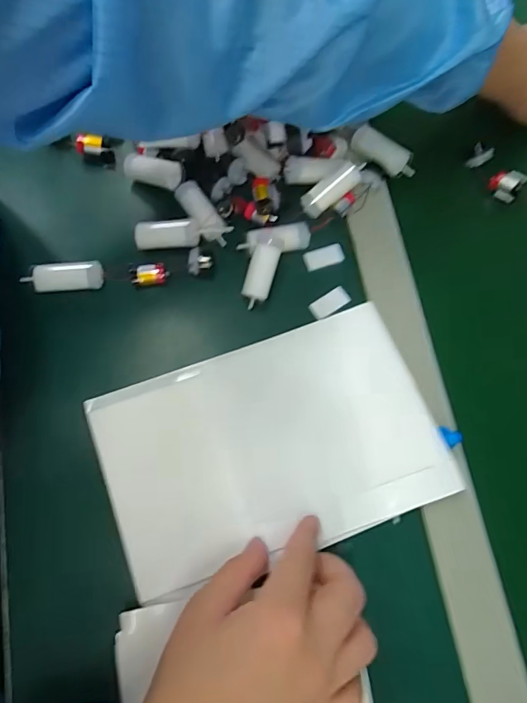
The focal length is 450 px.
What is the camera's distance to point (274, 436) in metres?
0.339

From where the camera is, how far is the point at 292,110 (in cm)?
31.5

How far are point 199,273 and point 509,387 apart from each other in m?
0.472

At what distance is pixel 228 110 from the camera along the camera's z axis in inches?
10.48

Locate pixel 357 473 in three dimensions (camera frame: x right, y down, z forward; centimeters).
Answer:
(6.7, 8.8, 32.6)

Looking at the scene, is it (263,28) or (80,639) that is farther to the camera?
(80,639)

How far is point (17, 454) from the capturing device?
336mm

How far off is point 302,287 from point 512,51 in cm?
23.0

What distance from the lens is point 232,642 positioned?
0.225 metres

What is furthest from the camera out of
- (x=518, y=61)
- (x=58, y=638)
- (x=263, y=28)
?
(x=518, y=61)

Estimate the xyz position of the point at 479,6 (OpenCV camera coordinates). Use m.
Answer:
(0.135, -0.216, 0.285)

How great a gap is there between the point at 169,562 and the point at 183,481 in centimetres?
5.5

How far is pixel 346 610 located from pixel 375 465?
10.1cm

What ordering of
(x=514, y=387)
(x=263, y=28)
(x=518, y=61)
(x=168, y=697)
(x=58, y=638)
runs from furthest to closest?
(x=514, y=387)
(x=518, y=61)
(x=58, y=638)
(x=263, y=28)
(x=168, y=697)

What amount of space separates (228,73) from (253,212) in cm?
13.1

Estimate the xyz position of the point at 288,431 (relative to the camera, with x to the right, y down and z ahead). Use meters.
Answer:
(0.018, 0.060, 0.340)

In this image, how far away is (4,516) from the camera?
1.022 feet

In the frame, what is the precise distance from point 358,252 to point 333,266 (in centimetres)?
2.5

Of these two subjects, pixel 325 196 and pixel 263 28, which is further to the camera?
pixel 325 196

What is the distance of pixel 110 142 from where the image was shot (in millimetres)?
377

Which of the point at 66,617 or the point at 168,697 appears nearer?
the point at 168,697

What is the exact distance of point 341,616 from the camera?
252 millimetres

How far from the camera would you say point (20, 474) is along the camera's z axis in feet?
1.104
